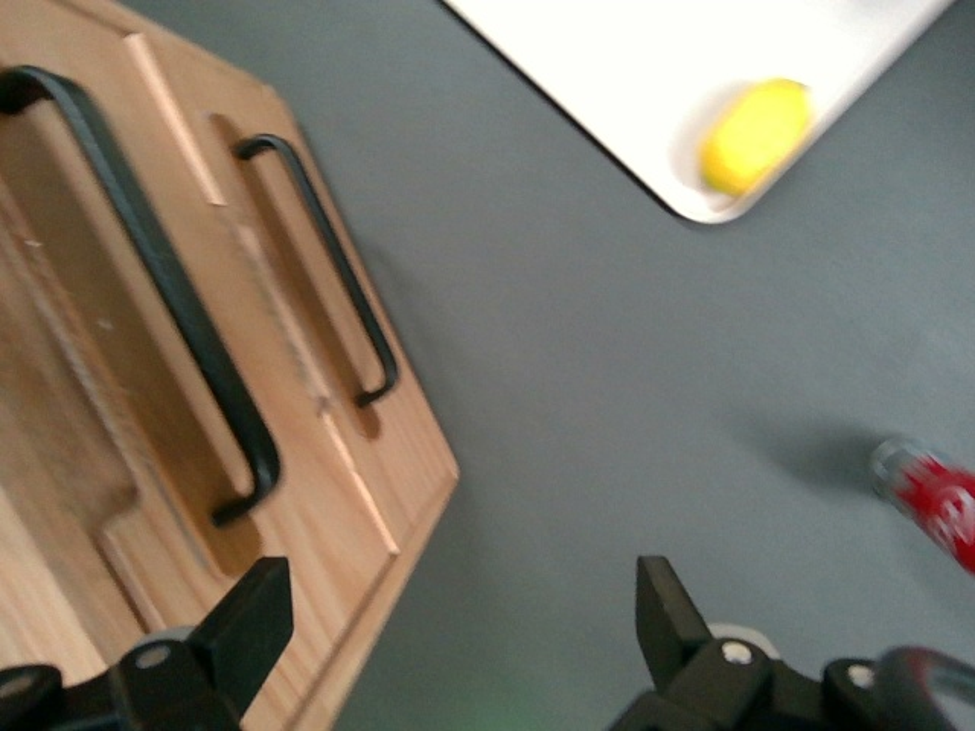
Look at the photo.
Operator: In this camera frame, is the handle near (25, 84) above or below where the gripper is pointing, i.e. should it move up or down?
Robot: up
Operator: Compute the lateral displacement of the handle near (25, 84) from the center of the fingertips. No need to be exact. Write numbers in words.
Robot: left by one hundred forty-three millimetres
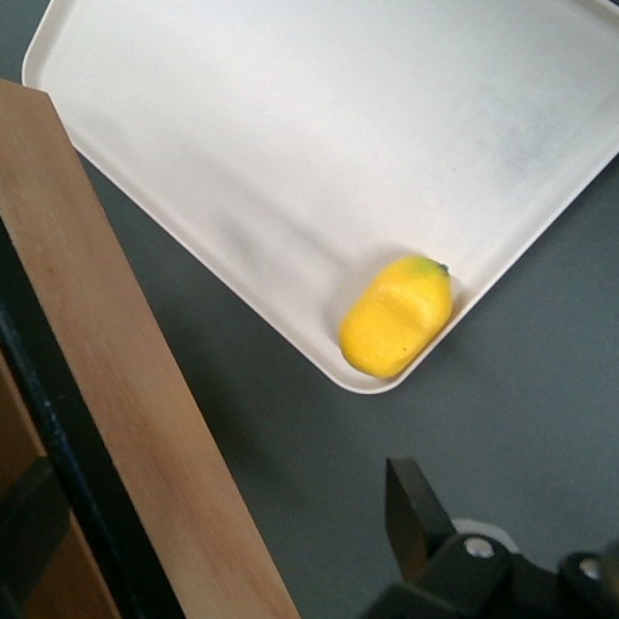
Operator: Compute the lateral displacement of the handle near (117, 540) from the center of the fingertips. No need to be exact. Write numbers in words.
Robot: left by twenty-three millimetres
